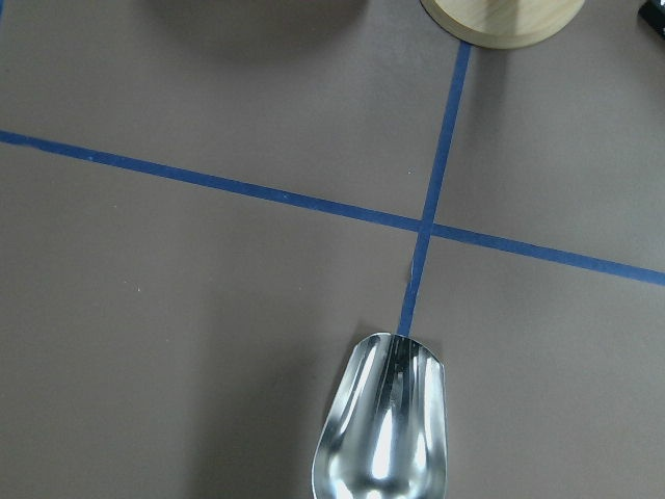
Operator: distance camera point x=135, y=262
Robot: Roughly 0.399 m.
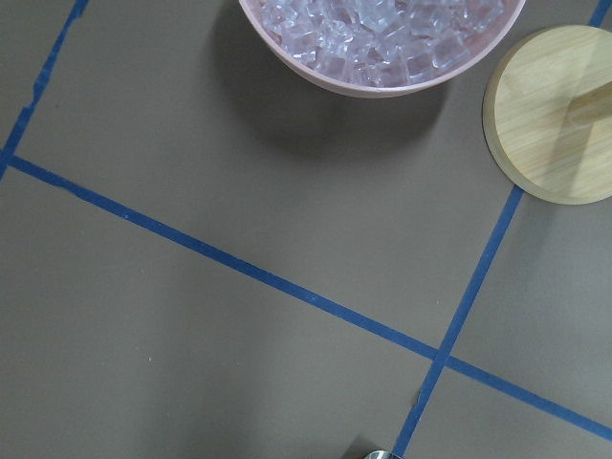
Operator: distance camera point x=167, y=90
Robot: Roughly 0.370 m.
